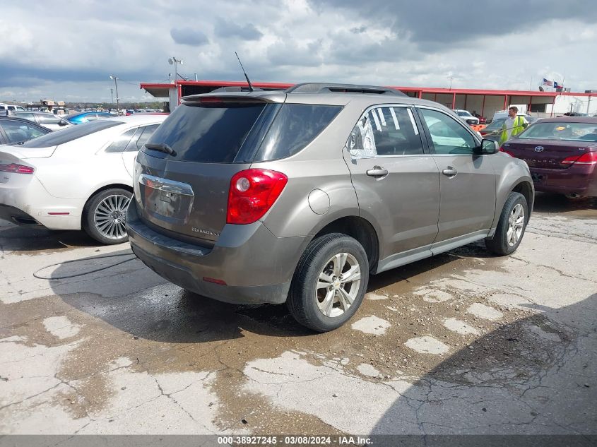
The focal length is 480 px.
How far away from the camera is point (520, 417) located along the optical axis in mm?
2785

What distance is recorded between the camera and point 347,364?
3363mm

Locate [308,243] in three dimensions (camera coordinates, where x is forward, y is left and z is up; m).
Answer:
(3.46, -0.07, -0.14)

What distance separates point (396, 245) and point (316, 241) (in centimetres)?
97

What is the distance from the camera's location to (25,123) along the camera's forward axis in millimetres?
8797

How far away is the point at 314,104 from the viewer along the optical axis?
366cm

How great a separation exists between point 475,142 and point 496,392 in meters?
2.85

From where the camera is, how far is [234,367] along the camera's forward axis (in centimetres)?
330

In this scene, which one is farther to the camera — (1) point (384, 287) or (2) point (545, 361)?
(1) point (384, 287)

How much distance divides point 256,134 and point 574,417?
263cm

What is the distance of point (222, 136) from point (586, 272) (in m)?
4.29

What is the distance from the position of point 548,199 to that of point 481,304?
6.44 metres

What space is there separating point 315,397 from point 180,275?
1298mm

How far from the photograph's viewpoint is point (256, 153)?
3.27 m

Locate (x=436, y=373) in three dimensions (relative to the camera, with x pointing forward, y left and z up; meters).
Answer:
(3.27, -0.94, -1.02)

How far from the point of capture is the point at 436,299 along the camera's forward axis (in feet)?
14.8

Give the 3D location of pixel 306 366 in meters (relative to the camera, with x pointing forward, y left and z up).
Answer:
(3.33, -0.06, -0.99)

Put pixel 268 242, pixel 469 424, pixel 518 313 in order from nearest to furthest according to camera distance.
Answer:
pixel 469 424 < pixel 268 242 < pixel 518 313

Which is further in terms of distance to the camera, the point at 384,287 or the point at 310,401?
the point at 384,287

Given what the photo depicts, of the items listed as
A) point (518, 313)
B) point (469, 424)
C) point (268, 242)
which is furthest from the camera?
point (518, 313)

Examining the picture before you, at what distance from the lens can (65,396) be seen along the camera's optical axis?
296 cm

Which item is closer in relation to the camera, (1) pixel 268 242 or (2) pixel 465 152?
(1) pixel 268 242

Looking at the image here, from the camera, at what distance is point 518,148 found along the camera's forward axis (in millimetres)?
8734
